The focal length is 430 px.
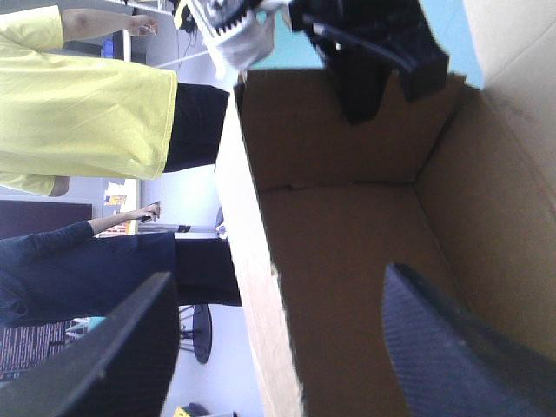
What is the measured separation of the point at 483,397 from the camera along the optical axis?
0.217 feet

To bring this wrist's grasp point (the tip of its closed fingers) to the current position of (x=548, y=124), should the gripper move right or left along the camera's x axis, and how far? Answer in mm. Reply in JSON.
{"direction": "right", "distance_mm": 167}

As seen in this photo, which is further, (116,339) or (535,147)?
(535,147)

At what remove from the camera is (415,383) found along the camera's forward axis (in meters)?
0.10

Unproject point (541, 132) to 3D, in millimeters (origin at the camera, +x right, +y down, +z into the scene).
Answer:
(166, -34, 270)

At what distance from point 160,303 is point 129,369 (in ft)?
0.07

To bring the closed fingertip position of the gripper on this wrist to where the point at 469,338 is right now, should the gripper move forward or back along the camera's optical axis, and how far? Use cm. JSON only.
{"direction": "back", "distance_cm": 4.0}

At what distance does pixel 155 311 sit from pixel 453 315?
0.07m

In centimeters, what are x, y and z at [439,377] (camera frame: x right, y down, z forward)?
(3.2, 3.7, 8.4)

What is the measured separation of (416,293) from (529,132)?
0.23 metres

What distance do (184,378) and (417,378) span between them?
442.1 cm

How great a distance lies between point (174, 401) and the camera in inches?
169.79

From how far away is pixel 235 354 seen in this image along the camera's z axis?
3117 millimetres

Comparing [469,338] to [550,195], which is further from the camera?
[550,195]

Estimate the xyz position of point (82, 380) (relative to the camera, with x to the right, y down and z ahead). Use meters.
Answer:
(-0.031, 0.031, 0.069)

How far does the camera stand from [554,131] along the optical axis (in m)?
0.26

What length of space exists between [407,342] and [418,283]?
1.4 cm

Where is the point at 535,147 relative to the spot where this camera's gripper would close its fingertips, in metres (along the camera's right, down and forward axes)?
(0.163, -0.057, 0.154)

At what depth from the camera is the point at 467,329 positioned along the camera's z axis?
0.08m

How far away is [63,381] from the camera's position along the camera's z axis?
69 mm

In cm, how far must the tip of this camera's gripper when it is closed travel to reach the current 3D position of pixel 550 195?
22.2

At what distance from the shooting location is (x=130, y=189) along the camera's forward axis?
133.31 inches

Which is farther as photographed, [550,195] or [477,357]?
[550,195]

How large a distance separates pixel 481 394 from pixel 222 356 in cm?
352.0

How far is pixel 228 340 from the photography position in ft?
10.68
